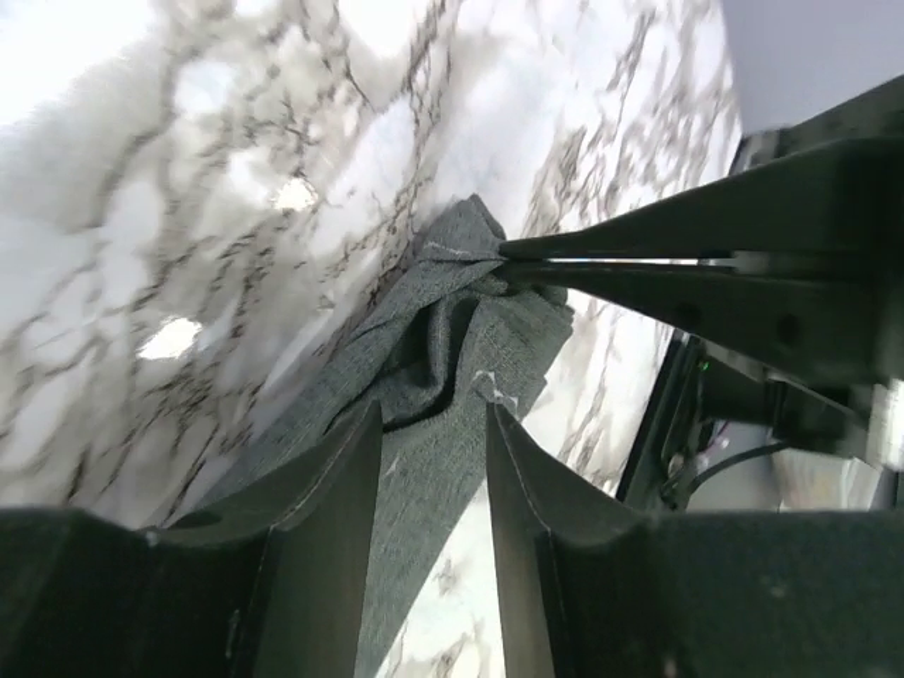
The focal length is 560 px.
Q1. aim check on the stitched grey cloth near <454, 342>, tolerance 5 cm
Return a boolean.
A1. True

